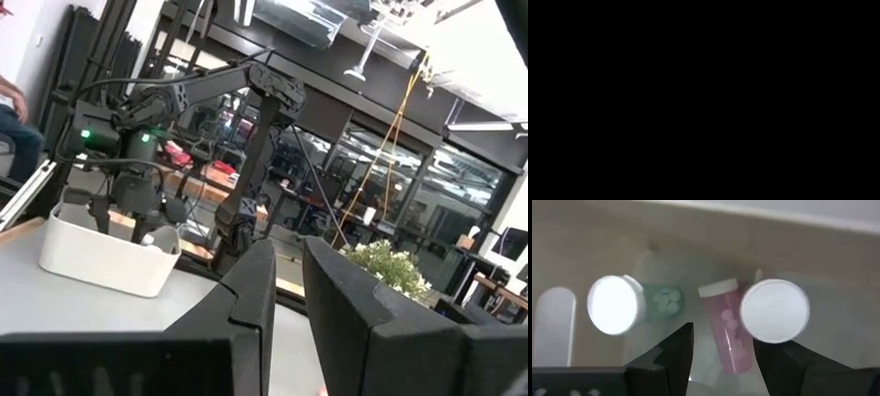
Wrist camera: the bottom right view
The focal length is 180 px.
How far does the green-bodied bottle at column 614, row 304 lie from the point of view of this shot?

3.3 in.

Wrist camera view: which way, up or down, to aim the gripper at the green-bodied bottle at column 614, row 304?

Up.

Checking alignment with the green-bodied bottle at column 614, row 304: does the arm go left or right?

Left.

